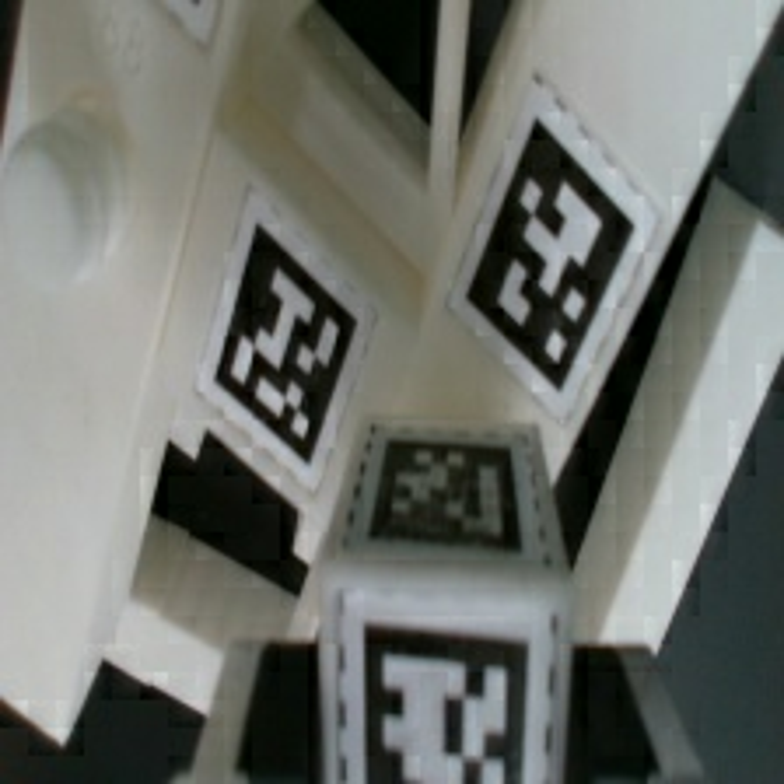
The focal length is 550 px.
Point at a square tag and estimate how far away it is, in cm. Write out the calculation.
Position in the image: (561, 236)
Edges: (481, 222), (639, 287)
Apparent size = sqrt((639 - 481)**2 + (287 - 222)**2) = 171 px
Real size ~ 3.1 cm
Depth = focal length * real size / apparent size = 550 * 3.1 / 171 = 10.0 cm
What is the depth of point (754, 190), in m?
0.185
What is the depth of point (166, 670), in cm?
21.5
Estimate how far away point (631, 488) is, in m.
0.196
